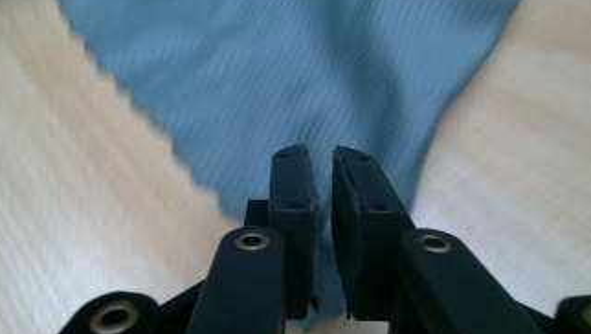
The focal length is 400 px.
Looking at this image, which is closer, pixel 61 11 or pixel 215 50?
pixel 215 50

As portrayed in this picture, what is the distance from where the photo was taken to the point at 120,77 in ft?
0.481

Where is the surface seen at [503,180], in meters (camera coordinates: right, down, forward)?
(0.066, 0.004, 0.128)

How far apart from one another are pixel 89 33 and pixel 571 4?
7.91 inches

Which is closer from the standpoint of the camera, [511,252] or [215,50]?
[511,252]

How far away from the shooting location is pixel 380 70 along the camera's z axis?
0.134 metres

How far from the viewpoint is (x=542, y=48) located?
15.6 centimetres

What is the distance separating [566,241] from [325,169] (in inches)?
2.93

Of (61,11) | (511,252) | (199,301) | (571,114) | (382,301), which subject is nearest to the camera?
(199,301)

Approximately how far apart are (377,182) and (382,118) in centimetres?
4.5

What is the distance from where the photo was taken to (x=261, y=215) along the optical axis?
8.5cm

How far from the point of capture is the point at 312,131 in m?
0.122

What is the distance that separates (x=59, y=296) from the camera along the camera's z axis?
0.112 m

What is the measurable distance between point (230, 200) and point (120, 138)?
5.4 centimetres

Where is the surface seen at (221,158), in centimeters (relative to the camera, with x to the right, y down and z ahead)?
(-2.2, -0.2, 11.6)

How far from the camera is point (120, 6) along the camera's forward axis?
0.163 metres

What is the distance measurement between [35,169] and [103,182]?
25mm

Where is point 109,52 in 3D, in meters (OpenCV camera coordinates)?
(-0.073, -0.045, 0.154)

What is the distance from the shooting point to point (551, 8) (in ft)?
0.548

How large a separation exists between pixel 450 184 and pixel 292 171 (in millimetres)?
63

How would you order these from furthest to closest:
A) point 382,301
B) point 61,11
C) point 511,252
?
point 61,11, point 511,252, point 382,301

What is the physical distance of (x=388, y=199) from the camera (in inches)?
3.11

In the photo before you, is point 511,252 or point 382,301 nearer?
point 382,301
